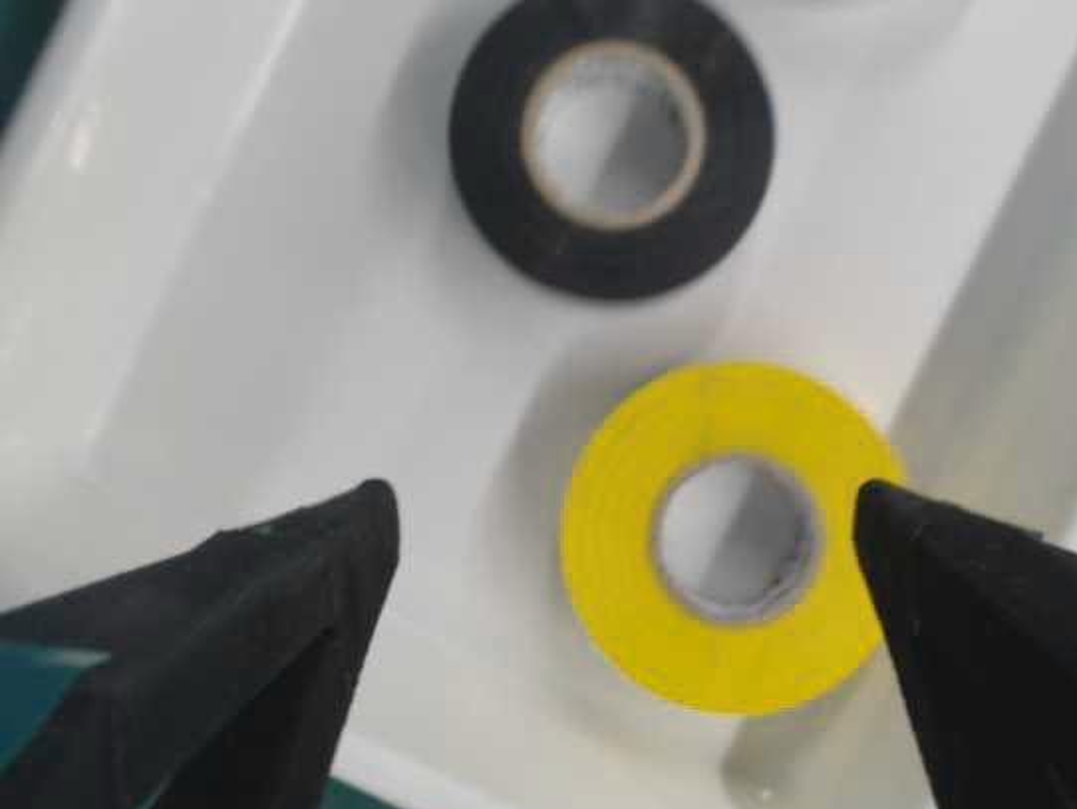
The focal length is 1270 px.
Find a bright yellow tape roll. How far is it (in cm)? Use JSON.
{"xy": [700, 416], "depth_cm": 26.8}
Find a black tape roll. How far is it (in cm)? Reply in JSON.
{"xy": [567, 253], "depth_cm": 26.2}
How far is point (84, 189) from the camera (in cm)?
25.0
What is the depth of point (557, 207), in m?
0.262
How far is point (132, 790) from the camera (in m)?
0.093
